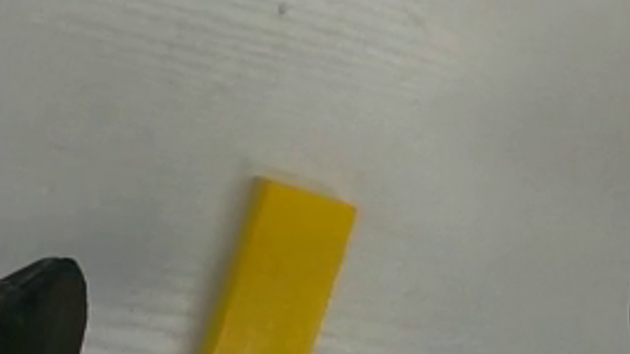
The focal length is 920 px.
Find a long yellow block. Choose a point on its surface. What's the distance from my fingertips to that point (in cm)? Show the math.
Where the fingertips would meet: pixel (348, 325), depth ≈ 14.8 cm
Long yellow block: pixel (263, 327), depth ≈ 22.9 cm
Ahead = object depth − fingertip depth = 22.9 − 14.8 = 8.1 cm
Right of the fingertips ≈ -2.6 cm
Down from the fingertips ≈ 1.4 cm
Straight-line distance = √(ahead² + right² + down²) = √(8.1² + (-2.6)² + 1.4²) = 8.6 cm
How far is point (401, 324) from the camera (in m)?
0.257
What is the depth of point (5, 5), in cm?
20.9
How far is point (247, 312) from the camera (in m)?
0.227
